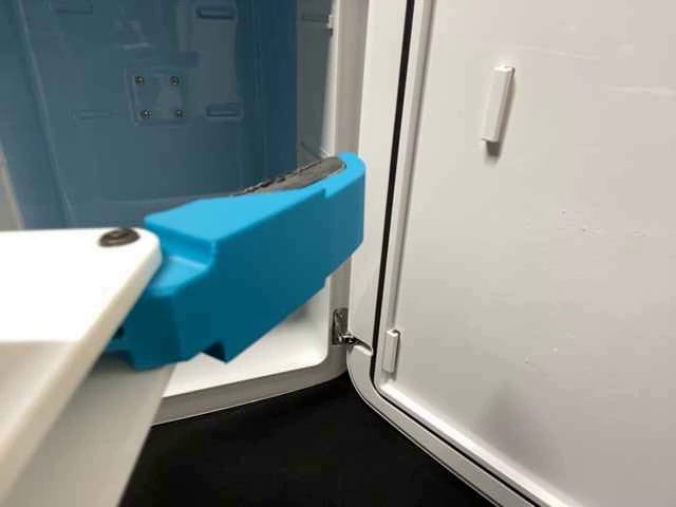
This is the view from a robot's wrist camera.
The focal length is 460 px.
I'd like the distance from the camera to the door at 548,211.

Approximately 221 millimetres.

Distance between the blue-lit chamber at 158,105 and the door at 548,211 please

Approximately 359 millimetres.

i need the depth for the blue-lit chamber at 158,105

Approximately 432 millimetres.

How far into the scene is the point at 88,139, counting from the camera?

Approximately 423 millimetres.

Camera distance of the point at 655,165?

Approximately 186 millimetres.

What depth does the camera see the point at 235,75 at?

Approximately 442 millimetres.

